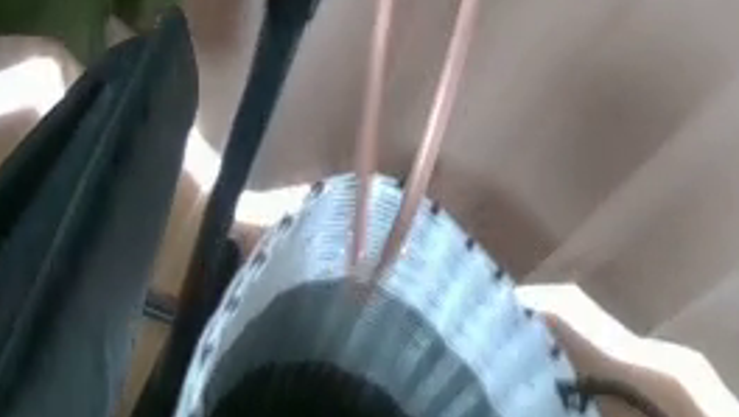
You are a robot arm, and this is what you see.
Prompt: What's the length of the vector from point (583, 247) to point (480, 191)?
A. 0.221 metres
B. 0.462 metres
C. 0.319 metres
D. 0.152 metres
Response: D

Prompt: More than 2 metres between the camera and point (583, 247)?
A. No
B. Yes
Response: A

Prompt: the depth at point (600, 281)?
A. 0.440 metres
B. 1.964 metres
C. 1.193 metres
D. 0.724 metres
Response: C

Prompt: Please compute the straight-line distance between point (600, 281) and point (460, 166).
A. 0.670 metres
B. 0.417 metres
C. 0.260 metres
Response: C

Prompt: Along the viewing direction, how far away is point (480, 191)?
A. 0.735 metres
B. 0.477 metres
C. 1.133 metres
D. 1.746 metres
Response: C

Prompt: Give me the range from the camera to point (460, 166).
A. 2.270 metres
B. 1.099 metres
C. 4.691 metres
Response: B

